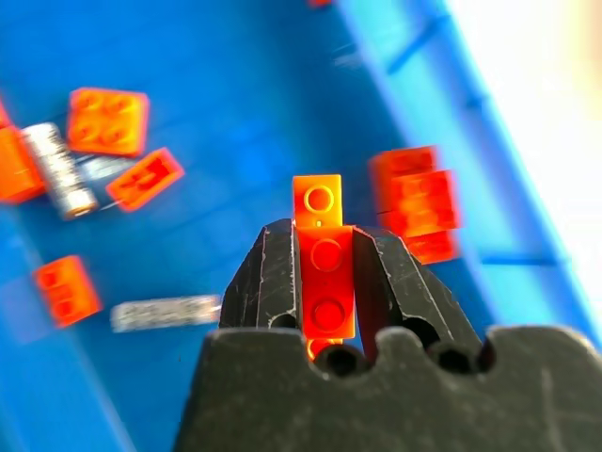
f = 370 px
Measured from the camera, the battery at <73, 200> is 172 mm away.
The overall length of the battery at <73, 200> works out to 48 mm.
